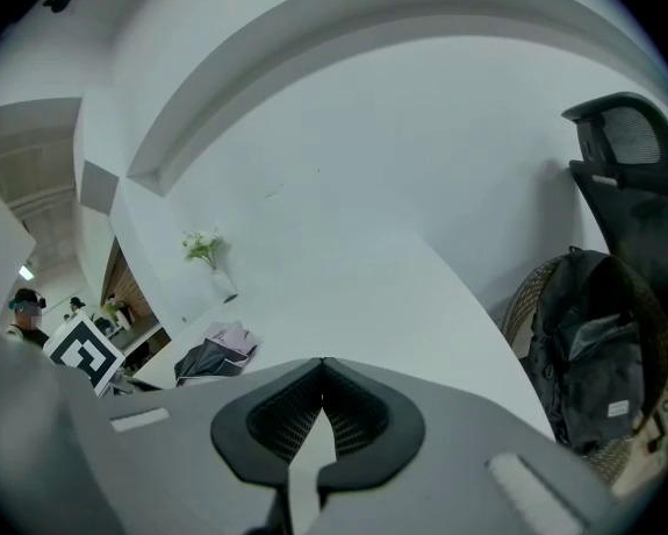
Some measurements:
Input: What's the camera's distance to the umbrella at x=214, y=352 (cm)? Digits only.
Output: 19.9
Input: What's the camera depth reading for pixel x=208, y=369 (cm)? Digits only.
Output: 18.4
Input: Pixel x=239, y=218 is how far from the camera (cm)? Digits only.
Output: 57.6
Input: Along the optical axis, what's the offset from pixel x=449, y=314 to pixel x=207, y=223 (cm)? Digits only.
Output: 41.1
